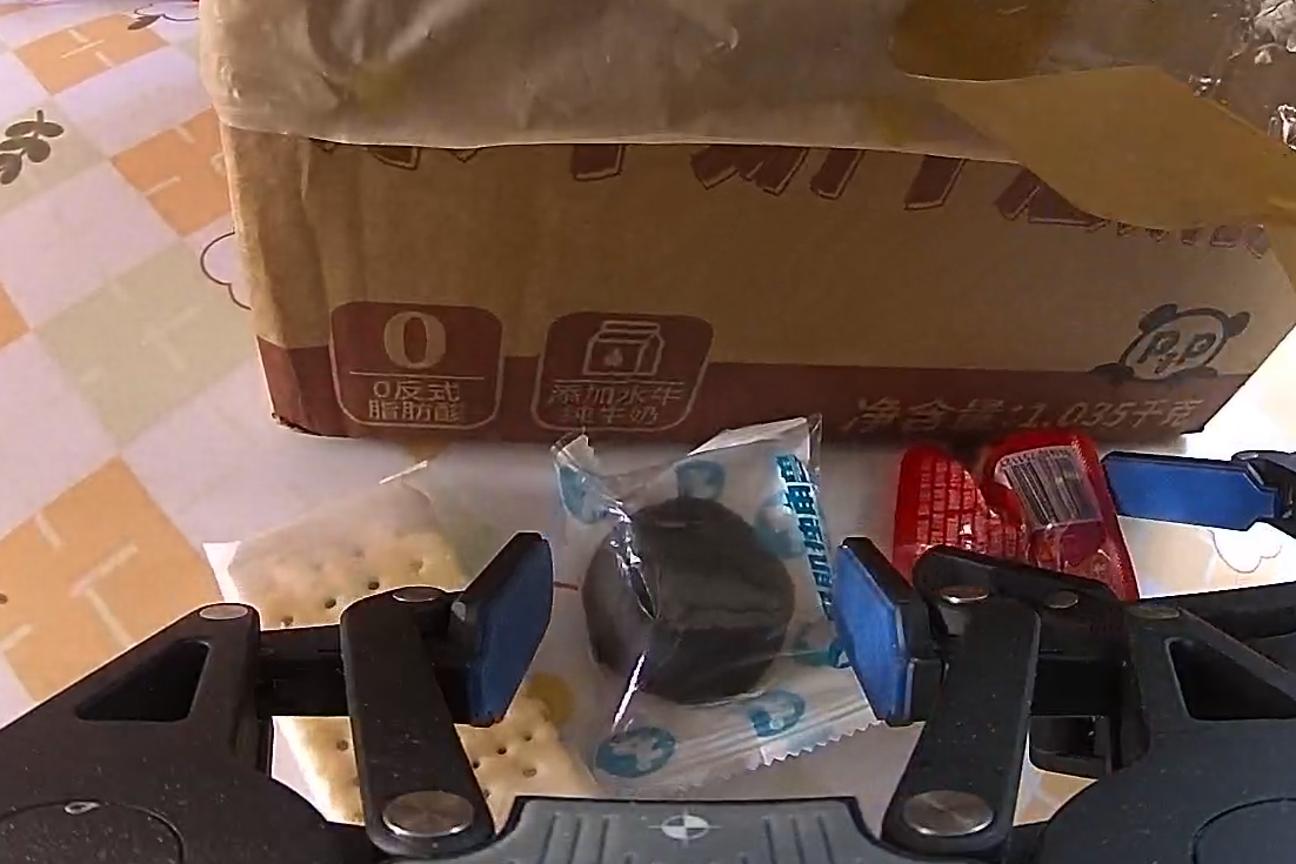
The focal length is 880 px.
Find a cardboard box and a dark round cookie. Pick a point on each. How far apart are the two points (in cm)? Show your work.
Cardboard box: pixel (510, 292), depth ≈ 16.9 cm
Dark round cookie: pixel (687, 600), depth ≈ 17.4 cm
Gap across the image ≈ 7.1 cm
Depth gap = 17.4 − 16.9 = 0.5 cm
Total distance = √(gap across the image² + depth gap²) = √(7.1² + 0.5²) = 7.1 cm
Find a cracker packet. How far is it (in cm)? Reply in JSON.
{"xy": [713, 669], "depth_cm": 17.0}
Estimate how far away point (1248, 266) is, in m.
0.198
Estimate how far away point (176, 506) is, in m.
0.181
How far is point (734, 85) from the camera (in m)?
0.135
